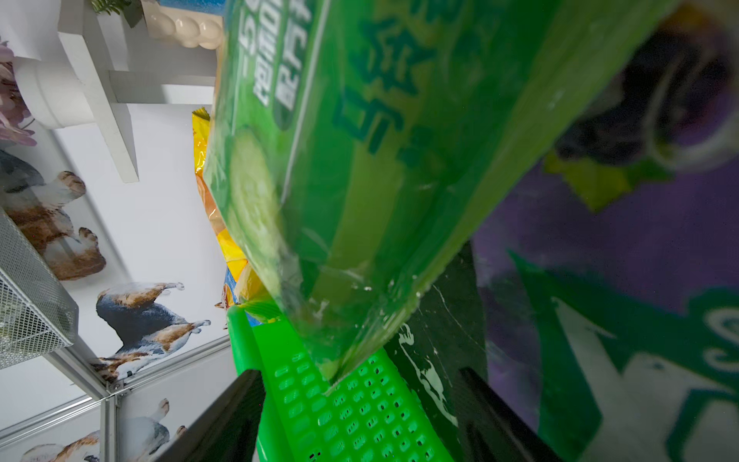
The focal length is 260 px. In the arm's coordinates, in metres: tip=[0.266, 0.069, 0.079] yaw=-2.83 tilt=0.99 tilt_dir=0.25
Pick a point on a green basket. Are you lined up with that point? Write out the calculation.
Green basket: at (368, 422)
Spot straight below the gripper: (473, 312)
Error right in the image ≈ -0.028 m
Error up in the image ≈ -0.080 m
Image right, in the arm's axes = (cos(yaw), sin(yaw)) = (cos(-2.83), sin(-2.83)) = (-0.952, -0.307)
Image up, in the arm's axes = (-sin(yaw), cos(yaw)) = (0.307, -0.952)
Move = error right × image right + error up × image up = -0.028 × (-0.952, -0.307) + (-0.080) × (0.307, -0.952) = (0.002, 0.085) m
Target = tip + move = (0.266, 0.069) + (0.002, 0.085) = (0.268, 0.154) m
Distance to move = √(0.002² + 0.085²) = 0.085 m
Lined up (within 0.02 m)? 0.085 ≥ 0.02, so no
